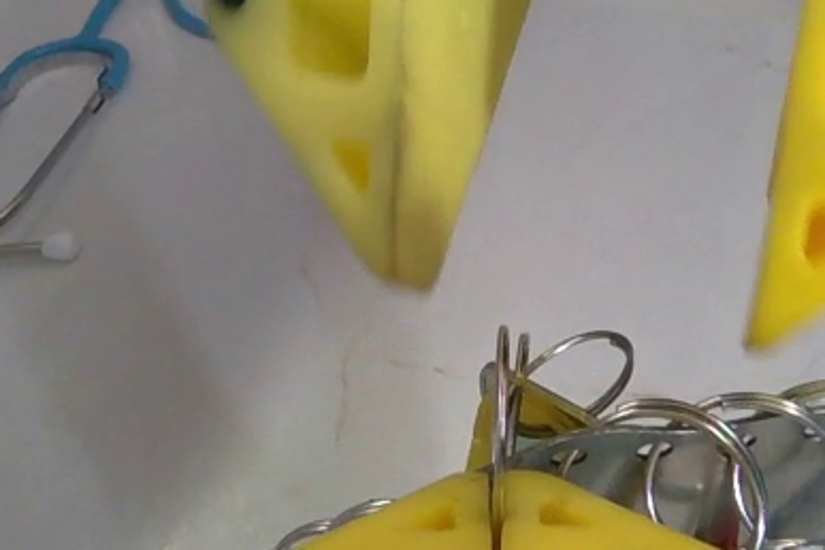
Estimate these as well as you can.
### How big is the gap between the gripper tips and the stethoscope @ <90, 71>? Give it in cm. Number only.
43.7

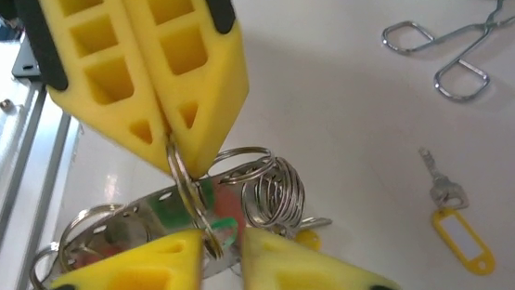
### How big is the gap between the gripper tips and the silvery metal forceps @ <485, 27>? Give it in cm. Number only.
40.1

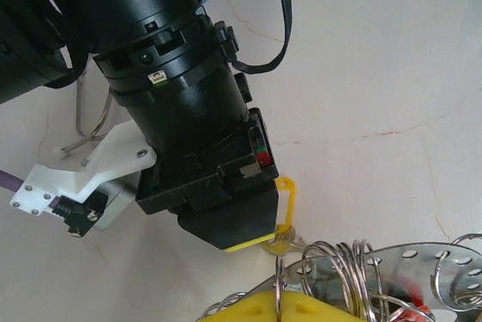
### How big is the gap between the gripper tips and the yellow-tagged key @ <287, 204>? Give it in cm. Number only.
16.6

